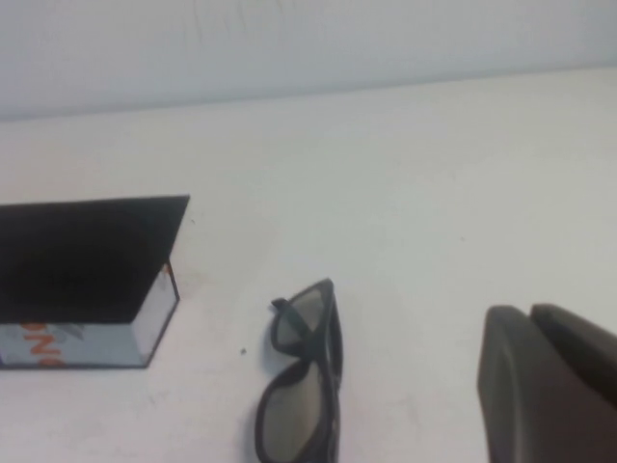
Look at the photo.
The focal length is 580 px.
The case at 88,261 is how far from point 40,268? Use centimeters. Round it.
Roughly 3 centimeters
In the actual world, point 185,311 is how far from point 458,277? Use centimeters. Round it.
Roughly 19 centimeters
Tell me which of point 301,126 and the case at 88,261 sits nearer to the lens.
The case at 88,261
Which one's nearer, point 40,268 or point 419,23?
Point 40,268
